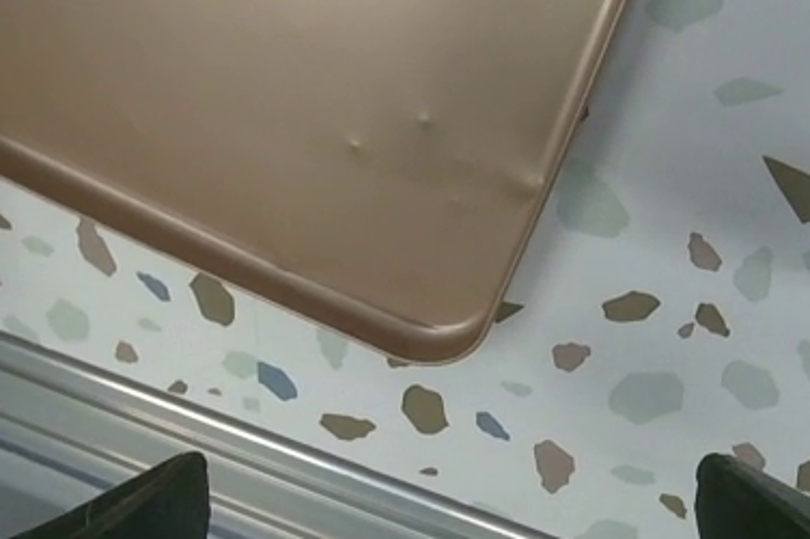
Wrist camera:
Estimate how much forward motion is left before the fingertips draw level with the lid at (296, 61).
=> About 9.4 centimeters, forward only.
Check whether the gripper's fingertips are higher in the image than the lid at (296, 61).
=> No.
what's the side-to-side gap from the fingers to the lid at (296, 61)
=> Looks like 3.5 centimeters to the left.
